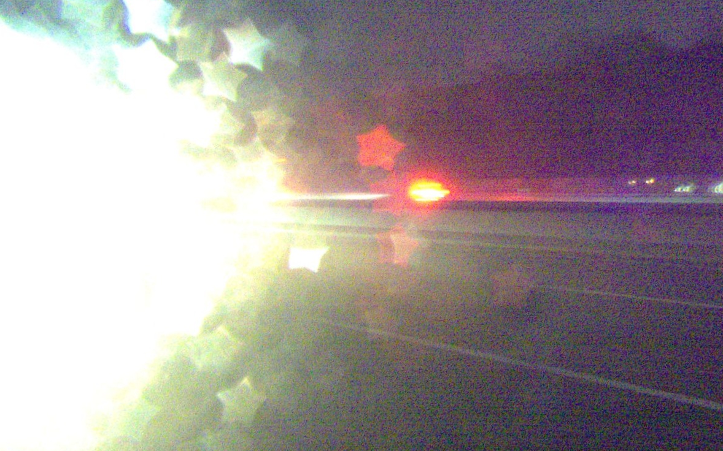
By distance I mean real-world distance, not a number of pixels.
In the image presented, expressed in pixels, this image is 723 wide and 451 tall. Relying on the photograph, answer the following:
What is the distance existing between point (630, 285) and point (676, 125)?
110 feet

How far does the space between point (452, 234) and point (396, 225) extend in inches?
91.4

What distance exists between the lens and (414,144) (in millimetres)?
57611

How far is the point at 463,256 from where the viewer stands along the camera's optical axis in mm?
14049

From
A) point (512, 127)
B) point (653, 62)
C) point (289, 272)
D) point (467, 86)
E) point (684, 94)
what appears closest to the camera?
point (289, 272)

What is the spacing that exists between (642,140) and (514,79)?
60.1 feet

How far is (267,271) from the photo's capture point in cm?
1201

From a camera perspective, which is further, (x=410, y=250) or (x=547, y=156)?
(x=547, y=156)

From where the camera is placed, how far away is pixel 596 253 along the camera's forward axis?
13773mm

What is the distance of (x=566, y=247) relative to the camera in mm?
14351

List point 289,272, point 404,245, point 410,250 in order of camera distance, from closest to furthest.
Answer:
1. point 289,272
2. point 410,250
3. point 404,245

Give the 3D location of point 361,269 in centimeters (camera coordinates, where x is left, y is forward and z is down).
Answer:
(-3, 1196, 81)

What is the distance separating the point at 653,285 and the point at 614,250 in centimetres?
452

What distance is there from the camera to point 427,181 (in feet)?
176

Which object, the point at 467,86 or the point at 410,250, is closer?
the point at 410,250

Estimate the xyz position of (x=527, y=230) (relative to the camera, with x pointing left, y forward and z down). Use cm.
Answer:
(-426, 1532, 13)

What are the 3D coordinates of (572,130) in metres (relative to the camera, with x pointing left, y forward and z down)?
(-15.77, 43.86, -6.81)

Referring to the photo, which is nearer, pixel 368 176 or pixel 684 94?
pixel 684 94

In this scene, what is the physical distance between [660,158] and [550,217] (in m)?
29.2

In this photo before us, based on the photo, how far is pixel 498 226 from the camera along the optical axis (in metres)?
16.1

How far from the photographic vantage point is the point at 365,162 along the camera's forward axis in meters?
63.0

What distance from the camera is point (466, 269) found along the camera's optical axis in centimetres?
1151

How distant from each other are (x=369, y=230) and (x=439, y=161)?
115ft
